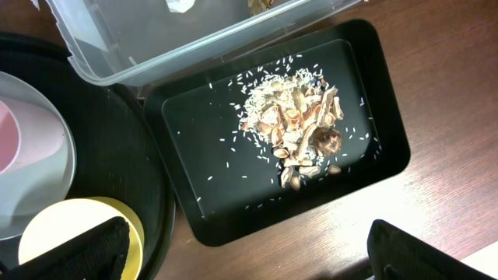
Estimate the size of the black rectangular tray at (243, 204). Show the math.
True span ≈ 27.5 cm
Opposite edges: (168, 173), (393, 93)
Span in the image = √((393 - 168)² + (173 - 93)²) = 239 px
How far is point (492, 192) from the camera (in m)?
0.360
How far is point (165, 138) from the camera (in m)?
0.298
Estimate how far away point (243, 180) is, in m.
0.317
